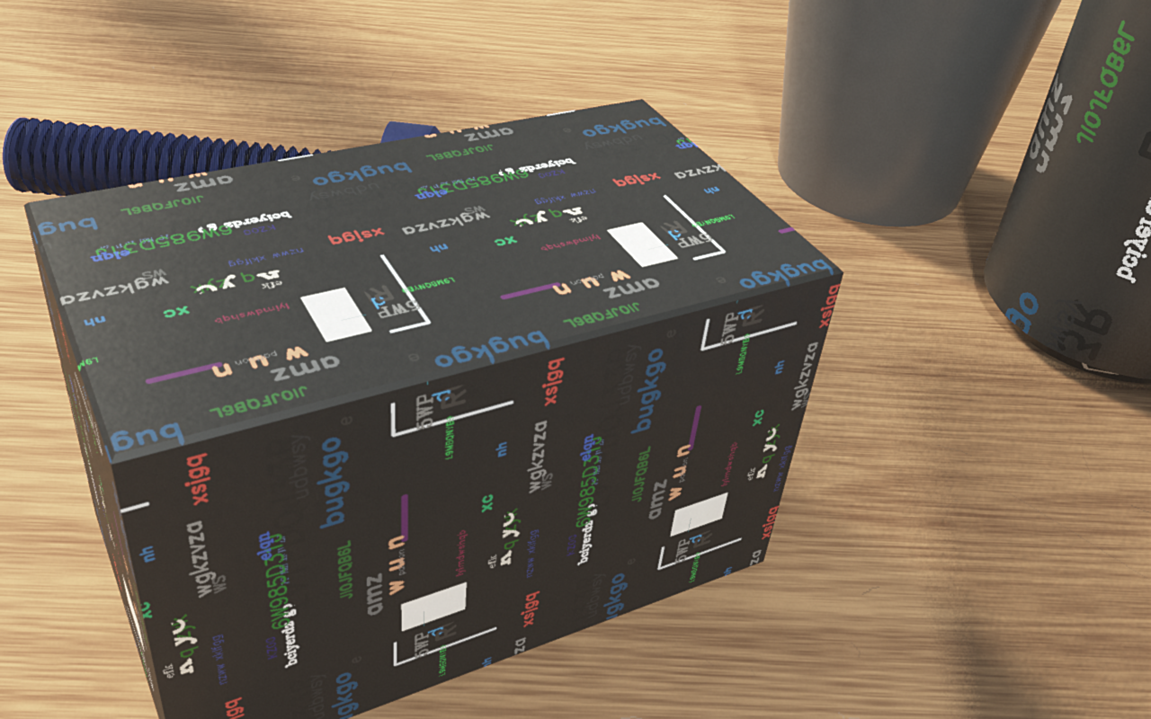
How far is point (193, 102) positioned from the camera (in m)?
0.38

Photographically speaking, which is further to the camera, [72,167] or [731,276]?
[72,167]

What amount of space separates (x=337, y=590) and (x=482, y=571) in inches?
1.04

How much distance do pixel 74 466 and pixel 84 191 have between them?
0.09 meters

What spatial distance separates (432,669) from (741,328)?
82 mm

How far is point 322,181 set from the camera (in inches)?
8.19

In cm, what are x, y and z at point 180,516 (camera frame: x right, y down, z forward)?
(-5.4, 2.1, 16.2)

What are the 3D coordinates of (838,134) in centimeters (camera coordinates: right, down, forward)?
(7.6, -6.5, 34.3)

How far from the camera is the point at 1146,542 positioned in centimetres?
26.2

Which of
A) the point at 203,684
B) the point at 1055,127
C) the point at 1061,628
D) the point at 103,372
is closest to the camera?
the point at 103,372

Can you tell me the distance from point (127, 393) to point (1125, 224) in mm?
226

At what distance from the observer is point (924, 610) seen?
241 millimetres

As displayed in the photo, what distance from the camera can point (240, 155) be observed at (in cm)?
30.4

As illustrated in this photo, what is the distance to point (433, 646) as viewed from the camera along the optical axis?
209 millimetres

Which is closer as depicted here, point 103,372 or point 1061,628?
point 103,372

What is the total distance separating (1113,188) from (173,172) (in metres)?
0.23

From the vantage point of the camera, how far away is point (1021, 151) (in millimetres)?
405

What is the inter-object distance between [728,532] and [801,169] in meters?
0.16

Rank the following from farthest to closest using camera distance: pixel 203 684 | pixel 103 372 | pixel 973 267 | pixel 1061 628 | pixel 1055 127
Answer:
1. pixel 973 267
2. pixel 1055 127
3. pixel 1061 628
4. pixel 203 684
5. pixel 103 372

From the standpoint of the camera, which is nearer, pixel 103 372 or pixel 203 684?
pixel 103 372

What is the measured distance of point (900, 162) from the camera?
13.44 inches

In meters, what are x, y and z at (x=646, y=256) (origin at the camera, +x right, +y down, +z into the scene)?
(0.012, -0.017, 0.199)

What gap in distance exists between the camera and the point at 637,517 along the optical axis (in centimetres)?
21.5
